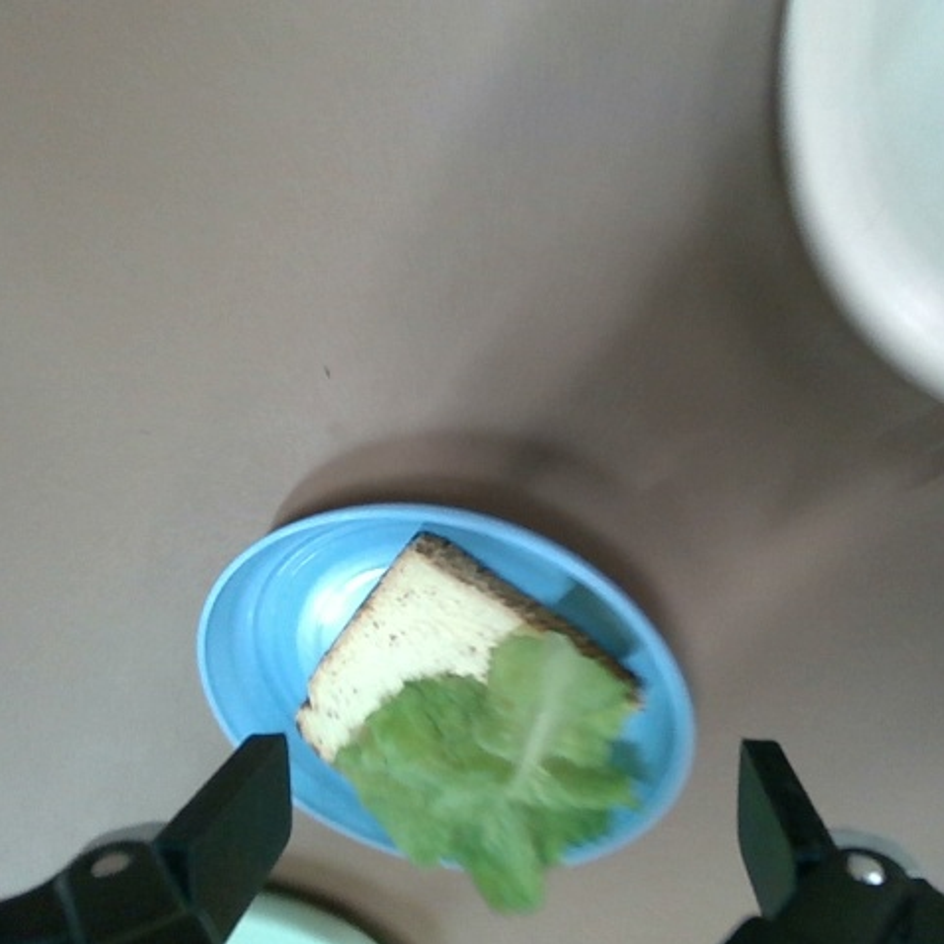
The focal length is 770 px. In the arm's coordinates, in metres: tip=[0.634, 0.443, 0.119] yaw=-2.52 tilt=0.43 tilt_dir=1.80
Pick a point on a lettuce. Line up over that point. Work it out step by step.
Lettuce: at (494, 775)
Spot straight below the gripper: (596, 473)
Error right in the picture ~ -0.034 m
Error up in the picture ~ -0.118 m
Picture right, in the arm's axes = (cos(yaw), sin(yaw)) = (cos(-2.52), sin(-2.52)) = (-0.813, -0.582)
Picture up, in the arm's axes = (-sin(yaw), cos(yaw)) = (0.582, -0.813)
Move = error right * picture right + error up * picture up = -0.034 * (-0.813, -0.582) + (-0.118) * (0.582, -0.813) = (-0.041, 0.116) m
Goal = tip + move = (0.634, 0.443) + (-0.041, 0.116) = (0.593, 0.559) m
Length of the move = sqrt((-0.041)**2 + 0.116**2) = 0.123 m
Lined up already (within 0.02 m)? 0.123 >= 0.02, so no
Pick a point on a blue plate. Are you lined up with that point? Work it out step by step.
Blue plate: at (283, 601)
Spot straight below the gripper: (596, 473)
Error right in the picture ~ -0.126 m
Error up in the picture ~ -0.062 m
Picture right, in the arm's axes = (cos(yaw), sin(yaw)) = (cos(-2.52), sin(-2.52)) = (-0.813, -0.582)
Picture up, in the arm's axes = (-sin(yaw), cos(yaw)) = (0.582, -0.813)
Move = error right * picture right + error up * picture up = -0.126 * (-0.813, -0.582) + (-0.062) * (0.582, -0.813) = (0.066, 0.124) m
Goal = tip + move = (0.634, 0.443) + (0.066, 0.124) = (0.700, 0.567) m
Length of the move = sqrt(0.066**2 + 0.124**2) = 0.140 m
Lined up (within 0.02 m)? 0.140 >= 0.02, so no
